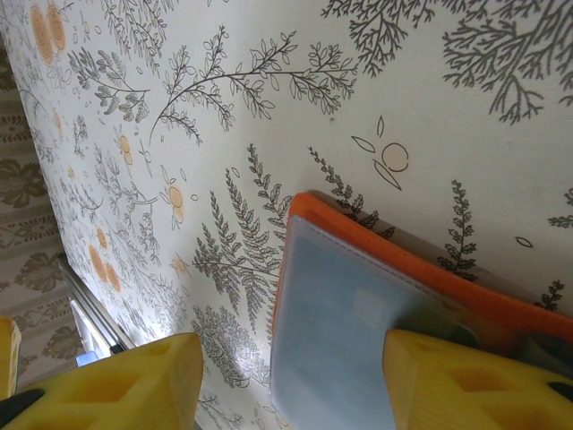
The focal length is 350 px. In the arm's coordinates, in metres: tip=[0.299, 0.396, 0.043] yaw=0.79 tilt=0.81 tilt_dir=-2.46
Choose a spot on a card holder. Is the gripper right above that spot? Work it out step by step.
Card holder: pixel (358, 305)
Going straight down, the gripper lands at: (338, 316)
Error right in the image ≈ 0.007 m
Error up in the image ≈ 0.007 m
Image right, in the arm's axes = (cos(yaw), sin(yaw)) = (cos(0.79), sin(0.79)) = (0.704, 0.710)
Image up, in the arm's axes = (-sin(yaw), cos(yaw)) = (-0.710, 0.704)
Move = error right × image right + error up × image up = 0.007 × (0.704, 0.710) + 0.007 × (-0.710, 0.704) = (0.000, 0.010) m
Goal = tip + move = (0.299, 0.396) + (0.000, 0.010) = (0.299, 0.406) m
Length of the move = √(0.000² + 0.010²) = 0.010 m
Lined up (within 0.02 m)? 0.010 < 0.02, so yes
